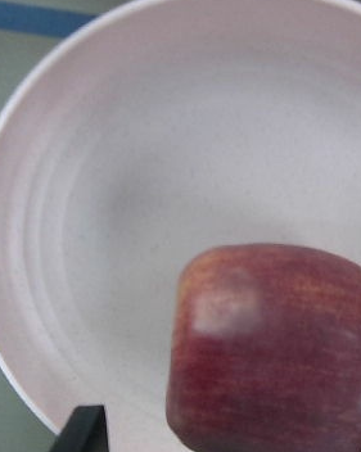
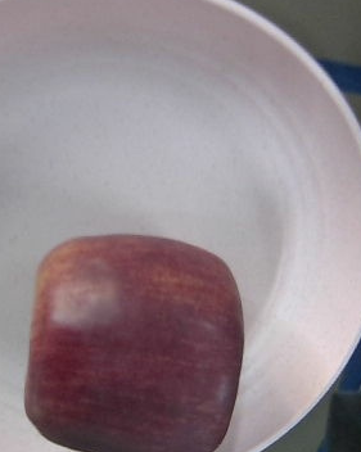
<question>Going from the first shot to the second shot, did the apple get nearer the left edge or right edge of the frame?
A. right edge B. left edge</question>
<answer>B.</answer>
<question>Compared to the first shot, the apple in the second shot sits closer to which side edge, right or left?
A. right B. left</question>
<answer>B.</answer>
